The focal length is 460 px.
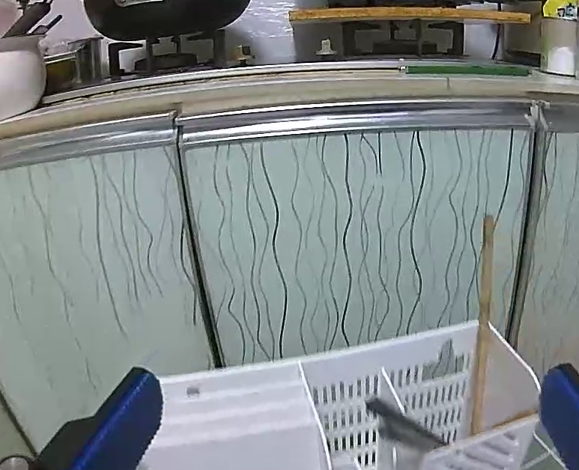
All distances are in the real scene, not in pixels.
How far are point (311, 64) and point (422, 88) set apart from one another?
164 millimetres

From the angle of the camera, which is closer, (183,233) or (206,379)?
(206,379)

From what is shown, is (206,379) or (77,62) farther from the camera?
(77,62)

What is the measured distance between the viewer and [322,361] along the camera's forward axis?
28.6cm

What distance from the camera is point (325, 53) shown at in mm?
638

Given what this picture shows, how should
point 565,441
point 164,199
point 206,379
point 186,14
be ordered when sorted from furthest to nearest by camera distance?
point 186,14 → point 164,199 → point 206,379 → point 565,441

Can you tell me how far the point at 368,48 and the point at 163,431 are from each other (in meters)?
0.76

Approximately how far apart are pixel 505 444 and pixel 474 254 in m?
0.39

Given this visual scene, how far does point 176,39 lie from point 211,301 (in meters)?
0.55

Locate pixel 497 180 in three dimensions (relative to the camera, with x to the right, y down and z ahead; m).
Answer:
(0.268, -0.072, 0.550)

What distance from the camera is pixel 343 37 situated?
0.78 m

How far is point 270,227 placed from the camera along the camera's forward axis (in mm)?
581

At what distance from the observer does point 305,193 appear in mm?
562

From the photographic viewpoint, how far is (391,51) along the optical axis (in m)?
0.81

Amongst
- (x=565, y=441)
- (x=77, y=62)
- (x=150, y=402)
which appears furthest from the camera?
(x=77, y=62)

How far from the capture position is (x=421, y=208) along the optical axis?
56.9cm

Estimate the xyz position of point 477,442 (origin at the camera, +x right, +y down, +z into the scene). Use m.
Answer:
(0.107, 0.121, 0.232)

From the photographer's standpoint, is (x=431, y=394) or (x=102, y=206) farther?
(x=102, y=206)

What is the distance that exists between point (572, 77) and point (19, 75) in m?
0.82

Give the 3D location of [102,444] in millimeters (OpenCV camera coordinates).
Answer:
(-39, 42, 82)

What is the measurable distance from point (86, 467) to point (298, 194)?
1.640ft

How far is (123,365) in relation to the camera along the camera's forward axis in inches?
26.32

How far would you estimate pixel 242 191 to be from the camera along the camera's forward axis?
0.56 meters
